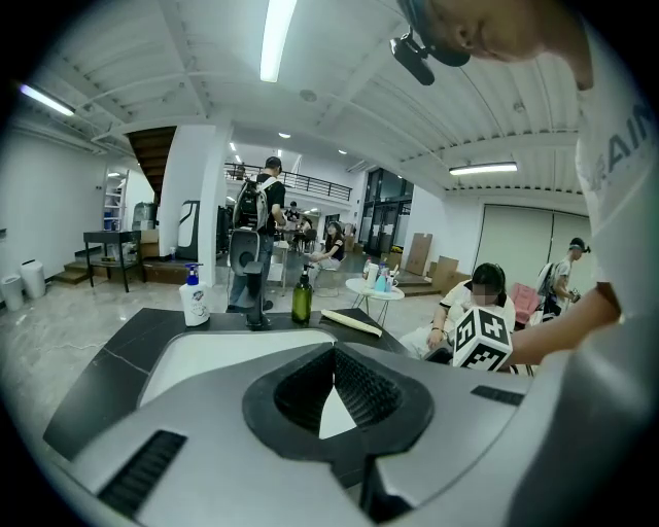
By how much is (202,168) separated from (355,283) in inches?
124.88

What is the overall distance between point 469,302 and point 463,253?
361.3 cm

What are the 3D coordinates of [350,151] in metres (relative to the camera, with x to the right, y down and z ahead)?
(0.344, -2.110, 2.487)

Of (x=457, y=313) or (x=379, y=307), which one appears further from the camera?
(x=379, y=307)

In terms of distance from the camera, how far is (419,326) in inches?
80.17

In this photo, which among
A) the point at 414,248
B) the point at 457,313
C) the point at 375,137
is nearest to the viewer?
the point at 457,313

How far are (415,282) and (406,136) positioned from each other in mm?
2992

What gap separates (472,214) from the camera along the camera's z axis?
3.060 meters

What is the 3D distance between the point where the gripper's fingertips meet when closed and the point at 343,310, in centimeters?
53.6

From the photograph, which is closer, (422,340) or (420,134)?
(422,340)

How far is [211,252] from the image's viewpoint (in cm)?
202.1

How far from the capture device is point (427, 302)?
2.985 metres

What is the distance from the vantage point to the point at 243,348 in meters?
0.321

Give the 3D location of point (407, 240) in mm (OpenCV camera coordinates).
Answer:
(2528, -861, 4900)

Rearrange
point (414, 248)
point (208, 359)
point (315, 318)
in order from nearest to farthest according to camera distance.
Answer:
1. point (208, 359)
2. point (315, 318)
3. point (414, 248)

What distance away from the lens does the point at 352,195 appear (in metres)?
5.151

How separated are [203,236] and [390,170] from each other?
3695 millimetres

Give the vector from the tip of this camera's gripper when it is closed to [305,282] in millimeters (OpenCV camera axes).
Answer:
(-88, -3, 351)

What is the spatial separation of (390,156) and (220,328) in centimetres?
368.8

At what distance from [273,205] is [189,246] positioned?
2.054 m

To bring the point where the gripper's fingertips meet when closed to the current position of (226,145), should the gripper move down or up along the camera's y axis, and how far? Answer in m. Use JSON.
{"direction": "up", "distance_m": 1.887}

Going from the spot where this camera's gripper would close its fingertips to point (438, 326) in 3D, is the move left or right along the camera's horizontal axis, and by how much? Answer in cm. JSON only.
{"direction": "right", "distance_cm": 67.2}

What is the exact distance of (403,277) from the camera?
12.151 feet

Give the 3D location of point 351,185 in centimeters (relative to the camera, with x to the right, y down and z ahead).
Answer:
(69.0, -281.2, 507.7)

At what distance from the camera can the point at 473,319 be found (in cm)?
21.1

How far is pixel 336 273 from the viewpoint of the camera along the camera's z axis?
2.926 meters

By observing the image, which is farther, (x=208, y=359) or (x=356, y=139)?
(x=356, y=139)
